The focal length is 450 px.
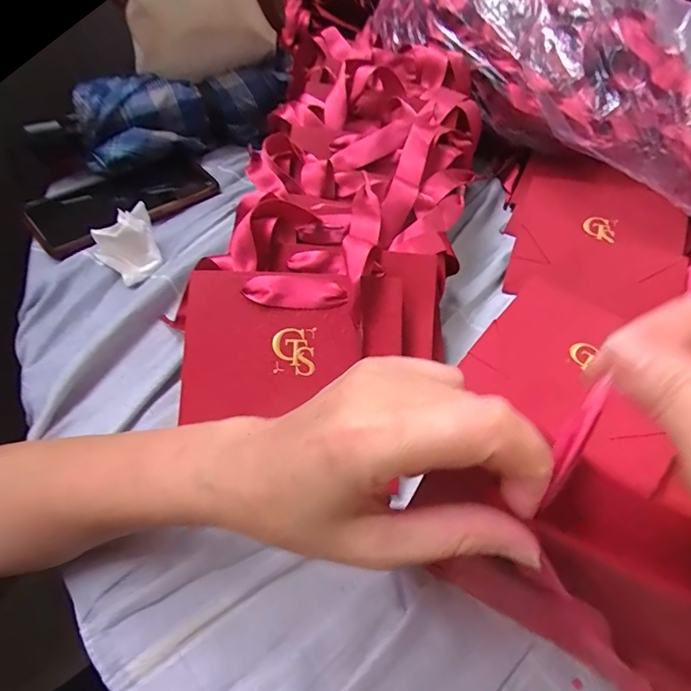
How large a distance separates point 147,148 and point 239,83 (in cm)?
11.9

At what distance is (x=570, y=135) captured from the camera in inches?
16.08

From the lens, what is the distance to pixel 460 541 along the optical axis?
0.148 m

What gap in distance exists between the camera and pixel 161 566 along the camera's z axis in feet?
0.811

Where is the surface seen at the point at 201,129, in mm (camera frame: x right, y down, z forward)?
(-151, -228, 469)

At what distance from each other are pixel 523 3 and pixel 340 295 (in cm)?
32.8

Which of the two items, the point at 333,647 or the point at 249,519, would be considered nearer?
the point at 249,519

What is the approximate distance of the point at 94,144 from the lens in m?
0.428

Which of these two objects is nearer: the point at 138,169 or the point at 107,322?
the point at 107,322

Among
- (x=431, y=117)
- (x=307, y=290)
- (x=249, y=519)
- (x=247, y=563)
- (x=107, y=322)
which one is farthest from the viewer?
(x=431, y=117)

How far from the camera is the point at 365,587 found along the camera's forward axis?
247 millimetres

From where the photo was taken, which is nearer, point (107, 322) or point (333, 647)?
point (333, 647)

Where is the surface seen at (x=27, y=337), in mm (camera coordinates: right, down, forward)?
(-238, -6, 333)

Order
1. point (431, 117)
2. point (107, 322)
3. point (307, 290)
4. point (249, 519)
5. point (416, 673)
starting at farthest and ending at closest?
point (431, 117) → point (107, 322) → point (307, 290) → point (416, 673) → point (249, 519)

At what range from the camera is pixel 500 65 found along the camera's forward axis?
1.386 ft

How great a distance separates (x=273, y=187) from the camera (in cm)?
33.8

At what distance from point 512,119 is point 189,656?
493 millimetres

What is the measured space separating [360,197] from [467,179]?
112 millimetres

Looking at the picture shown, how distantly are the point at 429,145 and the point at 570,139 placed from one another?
0.156 meters

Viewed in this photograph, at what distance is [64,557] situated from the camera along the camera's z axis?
0.230 metres

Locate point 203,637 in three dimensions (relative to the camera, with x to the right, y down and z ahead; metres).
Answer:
(-0.074, 0.153, 0.233)

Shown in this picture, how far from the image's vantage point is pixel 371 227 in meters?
0.315

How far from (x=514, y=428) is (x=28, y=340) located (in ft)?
1.155
